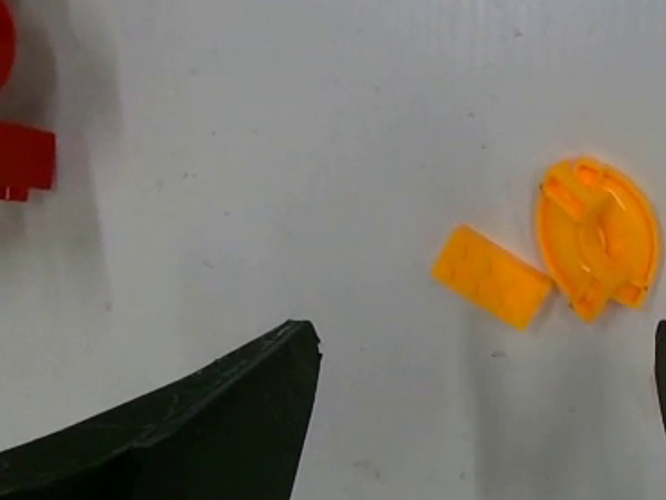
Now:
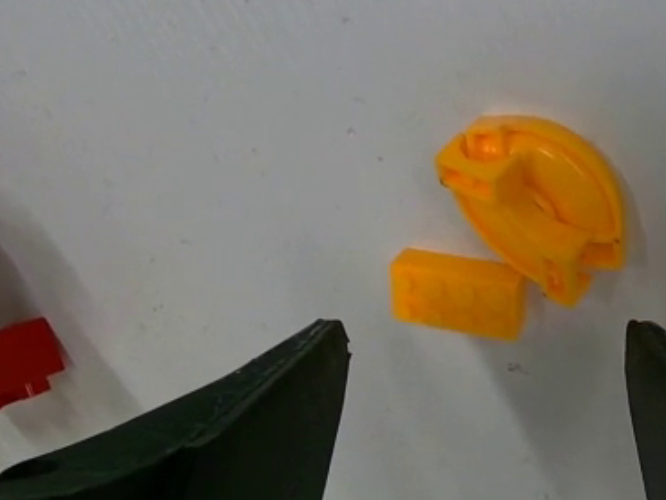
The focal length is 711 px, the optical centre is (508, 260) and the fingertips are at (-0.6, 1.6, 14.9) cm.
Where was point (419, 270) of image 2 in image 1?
[473, 245]
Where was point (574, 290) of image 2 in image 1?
[598, 311]
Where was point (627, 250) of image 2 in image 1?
[641, 299]
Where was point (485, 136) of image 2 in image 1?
[588, 170]
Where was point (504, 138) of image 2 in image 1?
[602, 178]
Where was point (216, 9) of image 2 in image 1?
out of view
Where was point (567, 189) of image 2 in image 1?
[624, 235]
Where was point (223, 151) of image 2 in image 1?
[345, 77]
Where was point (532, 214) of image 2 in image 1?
[593, 241]
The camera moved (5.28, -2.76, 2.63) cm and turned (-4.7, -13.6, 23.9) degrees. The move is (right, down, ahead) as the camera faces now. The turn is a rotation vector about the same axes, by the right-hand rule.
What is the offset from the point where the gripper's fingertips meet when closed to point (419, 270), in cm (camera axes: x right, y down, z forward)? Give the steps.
Same point in image 1: (473, 245)
Lens distortion: small
Without the rotation = (473, 245) rotated by (4.7, 13.6, -23.9) degrees = (623, 168)
Parallax in x = 623 - 419 = 204 px
Pixels from centre = 623 - 508 = 115 px
Depth = (focal length × move right - pixels from centre × move ahead) / parallax = (711 × 5.28 - 115 × 2.63) / 204 = (3754.08 - 302.45) / 204 = 3451.63 / 204 = 16.9 cm
Right of the camera = (x - centre x) × depth / focal length = (419 - 508) × 16.9 / 711 = -2.1 cm
Down from the camera = (y - centre y) × depth / focal length = (270 - 260) × 16.9 / 711 = 0.2 cm
From the fingertips = (right, down, depth) - fingertips = (-2.1, 0.2, 16.9) - (-0.6, 1.6, 14.9) = (-1.5, -1.4, 2.0) cm
Between the fingers? no
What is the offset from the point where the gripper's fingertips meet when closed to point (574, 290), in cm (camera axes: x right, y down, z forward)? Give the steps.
Same point in image 1: (598, 311)
Lens distortion: small
Without the rotation = (598, 311) rotated by (4.7, 13.6, -23.9) degrees = (775, 176)
Parallax in x = 775 - 574 = 201 px
Pixels from centre = 775 - 508 = 267 px
Depth = (focal length × move right - pixels from centre × move ahead) / parallax = (711 × 5.28 - 267 × 2.63) / 201 = (3754.08 - 702.21) / 201 = 3051.87 / 201 = 15.2 cm
Right of the camera = (x - centre x) × depth / focal length = (574 - 508) × 15.2 / 711 = 1.4 cm
Down from the camera = (y - centre y) × depth / focal length = (290 - 260) × 15.2 / 711 = 0.6 cm
From the fingertips = (right, down, depth) - fingertips = (1.4, 0.6, 15.2) - (-0.6, 1.6, 14.9) = (2.0, -1.0, 0.3) cm
Between the fingers? maybe
